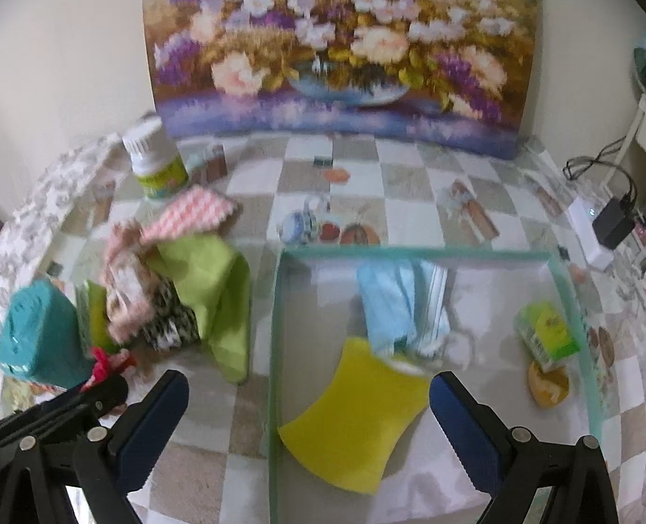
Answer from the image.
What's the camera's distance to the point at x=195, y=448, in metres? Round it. Approx. 0.17 metres.
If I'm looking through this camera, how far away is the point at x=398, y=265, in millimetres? Approx. 230 millimetres.
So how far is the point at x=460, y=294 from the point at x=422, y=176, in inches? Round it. Approx. 7 inches.
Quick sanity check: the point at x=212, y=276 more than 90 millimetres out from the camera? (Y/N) Y.
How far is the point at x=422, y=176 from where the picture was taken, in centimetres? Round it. Approx. 35 centimetres.
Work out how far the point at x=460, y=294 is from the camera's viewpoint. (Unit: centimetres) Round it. Approx. 25 centimetres.
